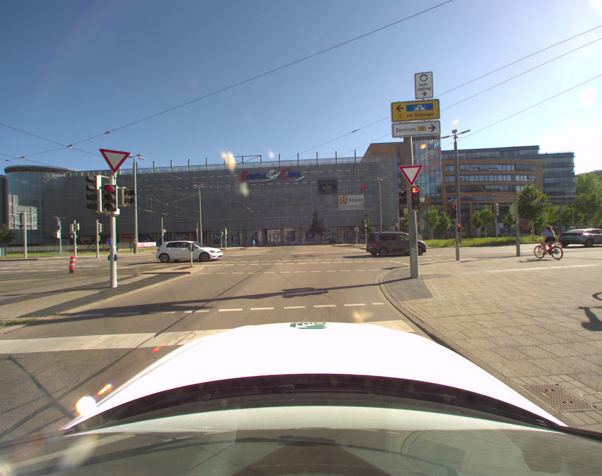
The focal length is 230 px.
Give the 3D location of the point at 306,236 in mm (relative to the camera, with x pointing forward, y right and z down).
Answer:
(63403, 347, -210)

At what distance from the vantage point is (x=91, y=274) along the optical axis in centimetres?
1009

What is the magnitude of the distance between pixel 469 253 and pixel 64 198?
10255cm

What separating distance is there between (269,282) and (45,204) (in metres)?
97.0

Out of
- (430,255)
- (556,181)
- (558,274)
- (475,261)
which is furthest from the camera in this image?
(556,181)

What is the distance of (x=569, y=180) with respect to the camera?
72.7 meters

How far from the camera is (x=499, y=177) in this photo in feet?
221

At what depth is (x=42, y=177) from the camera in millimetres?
67538

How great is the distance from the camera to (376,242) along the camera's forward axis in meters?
16.2

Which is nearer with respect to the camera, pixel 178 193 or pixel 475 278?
pixel 475 278

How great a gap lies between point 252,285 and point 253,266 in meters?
4.95

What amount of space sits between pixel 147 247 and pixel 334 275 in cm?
4872

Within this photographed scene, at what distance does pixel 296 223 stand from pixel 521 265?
54960 millimetres

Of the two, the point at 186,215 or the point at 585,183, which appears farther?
the point at 585,183

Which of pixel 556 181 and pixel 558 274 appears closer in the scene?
pixel 558 274

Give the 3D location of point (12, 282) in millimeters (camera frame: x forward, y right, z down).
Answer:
(8621, -11203, 1730)

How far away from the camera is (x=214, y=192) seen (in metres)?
64.3

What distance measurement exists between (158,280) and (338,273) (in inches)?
268

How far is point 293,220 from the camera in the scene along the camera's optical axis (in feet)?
207

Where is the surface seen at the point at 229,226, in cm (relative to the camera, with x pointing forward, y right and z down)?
(6418, -2169, -290)

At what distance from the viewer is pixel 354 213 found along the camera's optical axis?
2453 inches

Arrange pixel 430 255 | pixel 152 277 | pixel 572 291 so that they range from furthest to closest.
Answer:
1. pixel 430 255
2. pixel 152 277
3. pixel 572 291

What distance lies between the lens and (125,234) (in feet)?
217
